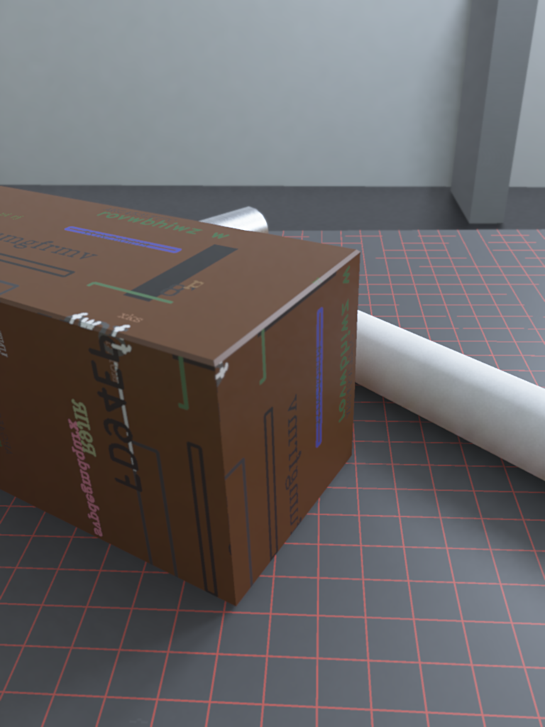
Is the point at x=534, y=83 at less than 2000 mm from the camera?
Nope

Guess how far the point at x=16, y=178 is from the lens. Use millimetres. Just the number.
3315

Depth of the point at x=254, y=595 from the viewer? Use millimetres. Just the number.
165

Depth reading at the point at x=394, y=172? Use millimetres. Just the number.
3073

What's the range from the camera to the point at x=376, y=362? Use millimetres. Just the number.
225

